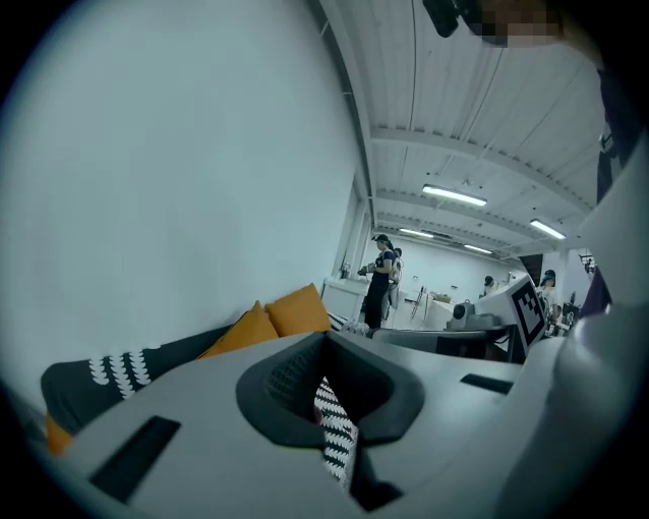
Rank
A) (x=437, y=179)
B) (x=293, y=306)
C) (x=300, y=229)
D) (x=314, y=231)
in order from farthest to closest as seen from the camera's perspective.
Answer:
(x=437, y=179) → (x=314, y=231) → (x=300, y=229) → (x=293, y=306)

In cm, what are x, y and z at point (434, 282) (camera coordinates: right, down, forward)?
(403.5, 85.2, 494.4)

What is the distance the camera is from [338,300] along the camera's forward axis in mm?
1766

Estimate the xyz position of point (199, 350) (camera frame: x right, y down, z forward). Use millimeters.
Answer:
(-484, 359, 453)

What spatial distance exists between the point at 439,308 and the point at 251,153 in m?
4.292

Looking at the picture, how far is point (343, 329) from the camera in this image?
1.232 meters

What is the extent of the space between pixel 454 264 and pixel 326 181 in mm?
5961

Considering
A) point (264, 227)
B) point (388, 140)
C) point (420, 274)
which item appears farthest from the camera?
point (420, 274)

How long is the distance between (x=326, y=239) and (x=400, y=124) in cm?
180.2

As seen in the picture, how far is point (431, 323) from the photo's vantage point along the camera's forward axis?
324.4cm

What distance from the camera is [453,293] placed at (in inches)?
187.54

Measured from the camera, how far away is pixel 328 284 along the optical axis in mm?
1813

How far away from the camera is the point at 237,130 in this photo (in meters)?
0.433

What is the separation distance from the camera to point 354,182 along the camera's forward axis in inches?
107.76

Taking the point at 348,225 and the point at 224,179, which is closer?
the point at 224,179

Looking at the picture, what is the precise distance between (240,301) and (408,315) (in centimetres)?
444.0

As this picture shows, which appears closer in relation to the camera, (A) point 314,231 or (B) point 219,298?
(B) point 219,298

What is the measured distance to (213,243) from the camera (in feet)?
1.623

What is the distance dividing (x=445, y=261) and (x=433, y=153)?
448.7 cm

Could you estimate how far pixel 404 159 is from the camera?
2.108m

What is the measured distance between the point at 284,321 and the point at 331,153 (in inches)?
54.59

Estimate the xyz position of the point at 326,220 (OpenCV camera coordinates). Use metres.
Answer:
(0.015, -0.380, 1.464)

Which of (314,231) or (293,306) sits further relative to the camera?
(314,231)
